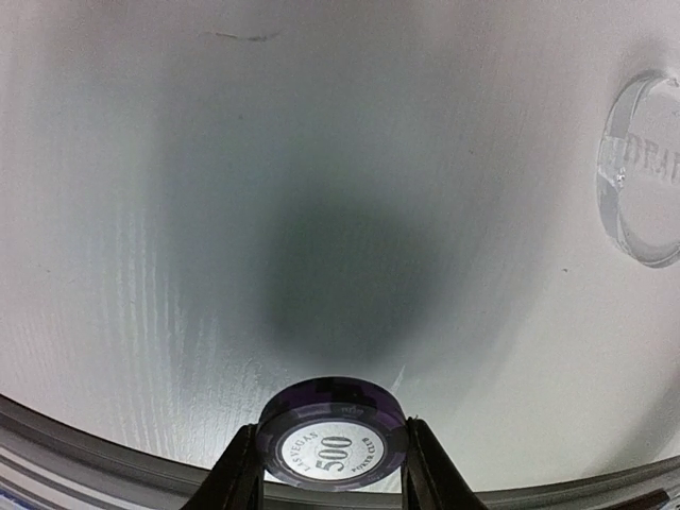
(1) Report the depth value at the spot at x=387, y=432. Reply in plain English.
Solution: Looking through the camera, the spot at x=387, y=432 is about 80 mm away.
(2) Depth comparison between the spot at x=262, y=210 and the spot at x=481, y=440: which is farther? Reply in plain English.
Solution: Comparing the spot at x=481, y=440 and the spot at x=262, y=210, the more distant object is the spot at x=481, y=440.
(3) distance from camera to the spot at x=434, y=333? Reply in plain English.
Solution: The distance between the camera and the spot at x=434, y=333 comes out to 102 mm.
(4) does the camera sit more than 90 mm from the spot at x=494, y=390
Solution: Yep
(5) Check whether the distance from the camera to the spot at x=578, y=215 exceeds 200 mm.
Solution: Nope
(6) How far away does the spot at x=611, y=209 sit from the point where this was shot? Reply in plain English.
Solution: From the viewpoint of this photo, the spot at x=611, y=209 is 88 mm away.
